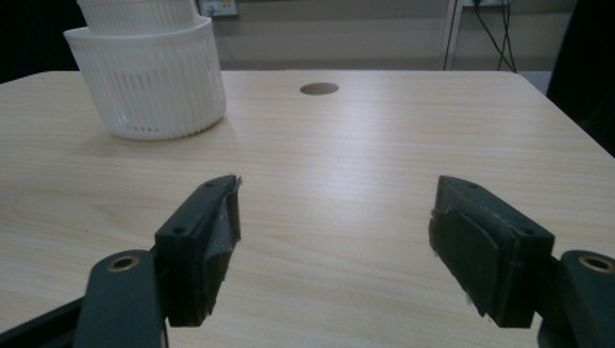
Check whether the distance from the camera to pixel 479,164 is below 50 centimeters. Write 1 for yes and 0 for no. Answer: 1
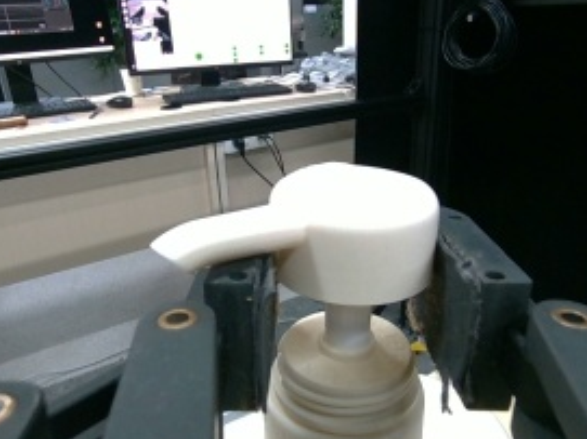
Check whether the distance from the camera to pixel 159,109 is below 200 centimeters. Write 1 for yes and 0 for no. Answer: 1
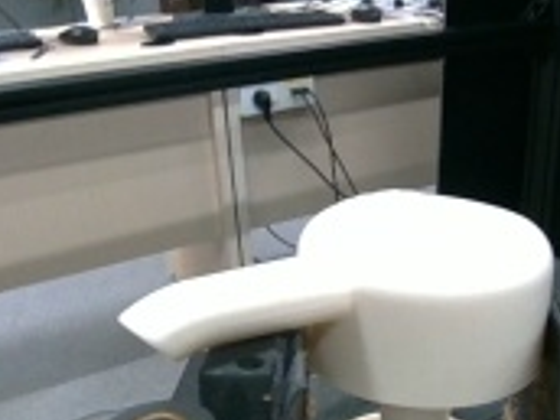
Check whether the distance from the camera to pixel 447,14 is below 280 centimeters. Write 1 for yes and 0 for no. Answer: 1
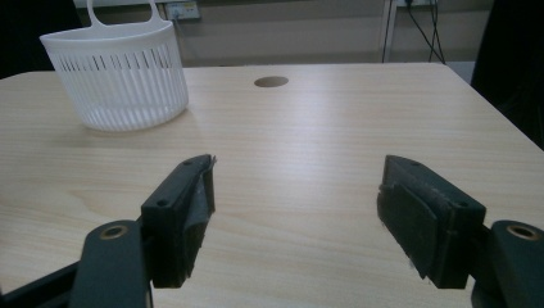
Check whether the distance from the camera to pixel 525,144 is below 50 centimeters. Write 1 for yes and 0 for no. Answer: 1
